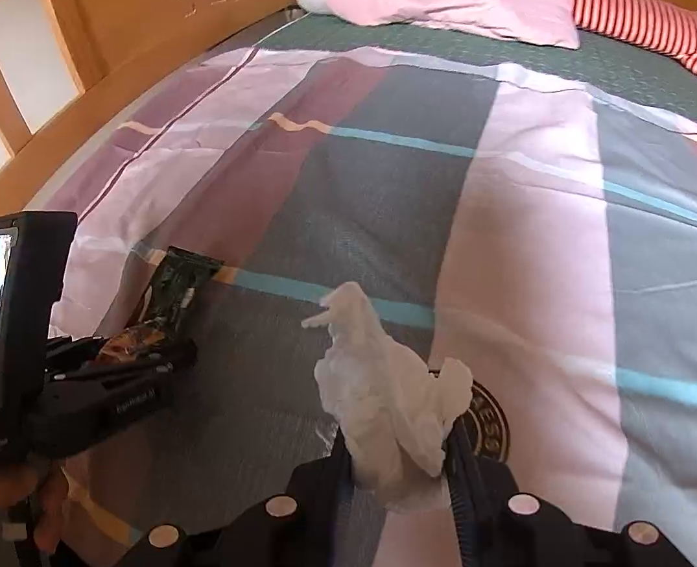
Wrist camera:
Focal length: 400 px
A string stretched from the tissue located at [390, 408] to pixel [447, 337] would measure fifteen centimetres.
The tissue located at [390, 408] is at a depth of eleven centimetres.
Pixel [264, 100] sits forty-nine centimetres from the camera.
